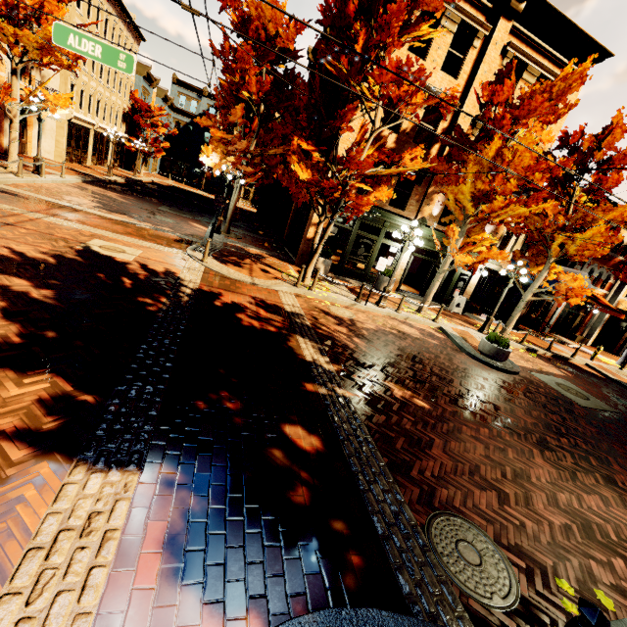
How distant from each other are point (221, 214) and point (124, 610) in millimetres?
16516

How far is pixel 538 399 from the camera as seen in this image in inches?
368

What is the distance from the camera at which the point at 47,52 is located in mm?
12688

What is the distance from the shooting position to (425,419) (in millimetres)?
6062

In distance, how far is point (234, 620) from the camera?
7.74 ft

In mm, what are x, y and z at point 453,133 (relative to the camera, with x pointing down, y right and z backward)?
(-8584, 6666, -14969)

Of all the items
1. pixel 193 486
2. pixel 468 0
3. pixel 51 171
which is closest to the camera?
pixel 193 486

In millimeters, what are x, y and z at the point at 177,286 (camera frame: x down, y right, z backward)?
(-712, -3584, -8281)

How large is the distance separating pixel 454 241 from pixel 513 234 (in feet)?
30.8

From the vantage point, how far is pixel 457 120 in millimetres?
14844

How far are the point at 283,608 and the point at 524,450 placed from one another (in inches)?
228

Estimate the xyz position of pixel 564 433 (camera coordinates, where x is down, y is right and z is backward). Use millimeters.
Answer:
(2920, 6115, -7629)

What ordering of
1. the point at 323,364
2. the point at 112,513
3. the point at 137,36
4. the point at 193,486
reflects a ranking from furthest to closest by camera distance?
the point at 137,36 → the point at 323,364 → the point at 193,486 → the point at 112,513

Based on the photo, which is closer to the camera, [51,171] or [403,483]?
[403,483]

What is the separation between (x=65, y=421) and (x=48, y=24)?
1611 cm

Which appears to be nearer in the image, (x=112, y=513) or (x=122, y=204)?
(x=112, y=513)

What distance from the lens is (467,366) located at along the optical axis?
10.0 m

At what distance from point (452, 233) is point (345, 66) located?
22.8 feet

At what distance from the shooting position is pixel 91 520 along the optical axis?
266cm

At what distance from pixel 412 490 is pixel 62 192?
18.4 metres

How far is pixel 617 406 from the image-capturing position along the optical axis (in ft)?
37.8

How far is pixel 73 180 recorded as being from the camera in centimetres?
1797

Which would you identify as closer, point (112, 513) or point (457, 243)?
point (112, 513)
